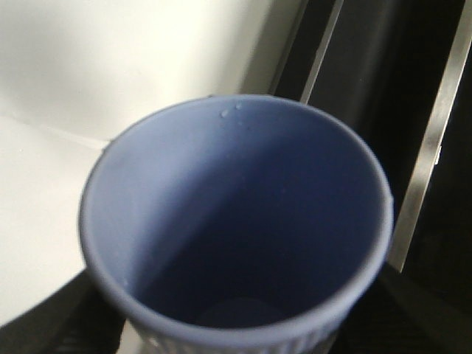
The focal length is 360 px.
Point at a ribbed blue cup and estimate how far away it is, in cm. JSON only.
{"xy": [237, 222], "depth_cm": 14.2}
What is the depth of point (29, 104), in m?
0.338
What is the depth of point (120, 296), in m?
0.068
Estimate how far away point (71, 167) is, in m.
0.342
